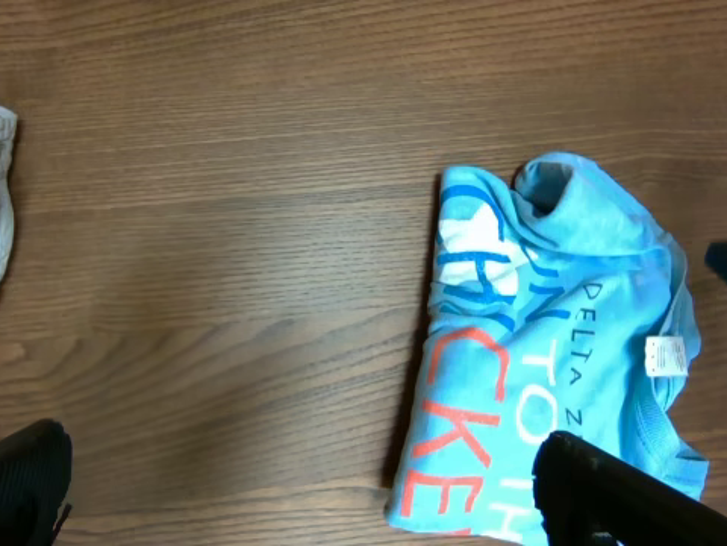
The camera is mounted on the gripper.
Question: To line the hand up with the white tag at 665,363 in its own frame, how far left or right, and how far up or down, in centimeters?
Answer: 24.2 centimeters to the right, then 12.6 centimeters down

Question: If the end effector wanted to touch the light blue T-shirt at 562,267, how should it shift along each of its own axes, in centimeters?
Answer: 17.9 centimeters to the right, then 7.4 centimeters down, then 23.8 centimeters forward

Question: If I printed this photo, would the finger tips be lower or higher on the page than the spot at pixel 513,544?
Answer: higher

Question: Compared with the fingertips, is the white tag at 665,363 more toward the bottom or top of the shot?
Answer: top

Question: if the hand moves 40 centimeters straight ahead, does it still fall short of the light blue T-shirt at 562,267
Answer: no

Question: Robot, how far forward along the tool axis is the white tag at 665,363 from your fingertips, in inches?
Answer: 7.8 inches

